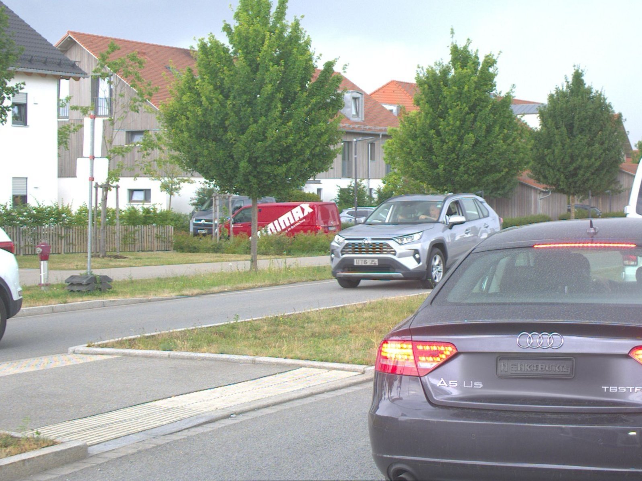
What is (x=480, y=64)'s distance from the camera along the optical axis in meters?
43.4

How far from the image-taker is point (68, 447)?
8.37 meters

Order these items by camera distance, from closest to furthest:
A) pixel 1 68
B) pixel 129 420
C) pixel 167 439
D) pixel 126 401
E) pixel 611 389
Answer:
pixel 611 389 < pixel 167 439 < pixel 129 420 < pixel 126 401 < pixel 1 68

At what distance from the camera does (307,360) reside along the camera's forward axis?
41.1ft

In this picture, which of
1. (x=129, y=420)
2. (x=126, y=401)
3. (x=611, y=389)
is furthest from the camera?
(x=126, y=401)

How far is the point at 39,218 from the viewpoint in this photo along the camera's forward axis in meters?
41.6

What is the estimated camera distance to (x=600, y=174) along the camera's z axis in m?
53.4

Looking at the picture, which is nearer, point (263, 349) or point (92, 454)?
point (92, 454)

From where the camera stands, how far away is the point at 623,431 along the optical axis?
17.7 feet

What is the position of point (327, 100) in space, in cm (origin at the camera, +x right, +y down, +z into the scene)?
(14, -330, 3263)

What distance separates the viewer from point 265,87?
3230cm

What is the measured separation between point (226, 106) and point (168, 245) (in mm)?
16042

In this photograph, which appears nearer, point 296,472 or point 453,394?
point 453,394

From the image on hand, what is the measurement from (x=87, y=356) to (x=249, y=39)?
19.9 metres

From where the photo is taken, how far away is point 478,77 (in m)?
42.9

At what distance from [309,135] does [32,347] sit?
18.1m

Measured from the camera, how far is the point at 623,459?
17.4 ft

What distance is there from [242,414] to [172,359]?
10.4 feet

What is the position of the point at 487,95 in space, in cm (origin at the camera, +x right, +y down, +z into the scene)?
(523, -454, 4315)

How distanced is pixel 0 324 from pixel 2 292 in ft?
1.21

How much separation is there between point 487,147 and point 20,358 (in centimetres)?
3064

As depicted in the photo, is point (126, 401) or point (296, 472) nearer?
point (296, 472)

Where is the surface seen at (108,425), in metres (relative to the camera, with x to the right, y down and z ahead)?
(-1.47, 1.27, 9.53)
